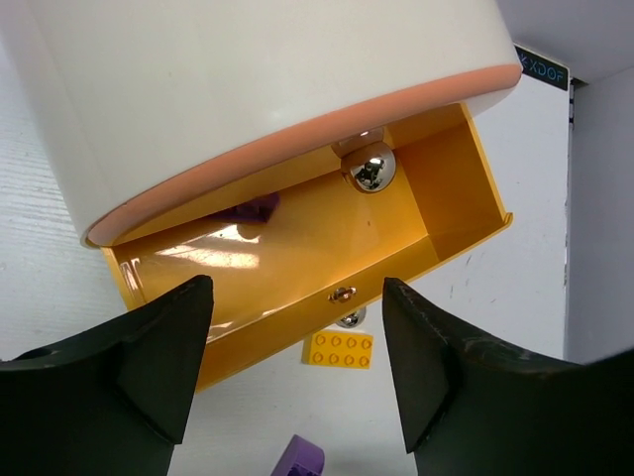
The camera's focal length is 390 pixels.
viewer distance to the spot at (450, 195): 26.8 centimeters
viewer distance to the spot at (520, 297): 47.4 centimeters
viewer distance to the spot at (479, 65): 12.9 centimeters
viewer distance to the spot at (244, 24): 10.8 centimeters
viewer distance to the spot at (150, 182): 11.6 centimeters
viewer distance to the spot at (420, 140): 27.0 centimeters
